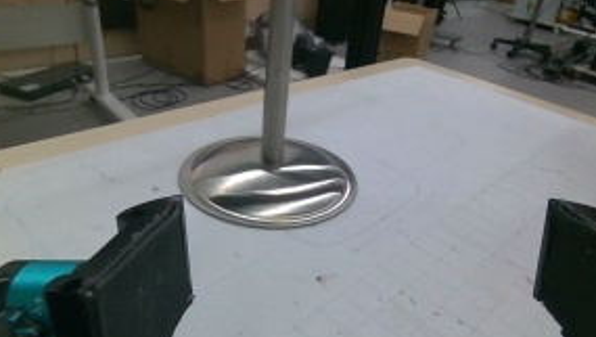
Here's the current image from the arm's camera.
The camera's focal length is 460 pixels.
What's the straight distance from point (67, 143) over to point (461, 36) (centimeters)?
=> 392.7 cm.
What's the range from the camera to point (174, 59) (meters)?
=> 2.445 m.
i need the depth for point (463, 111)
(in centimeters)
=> 57.4 cm.
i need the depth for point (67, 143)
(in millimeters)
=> 418 mm.
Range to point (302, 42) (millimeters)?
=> 2560 mm.
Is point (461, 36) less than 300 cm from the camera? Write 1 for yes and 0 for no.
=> 0
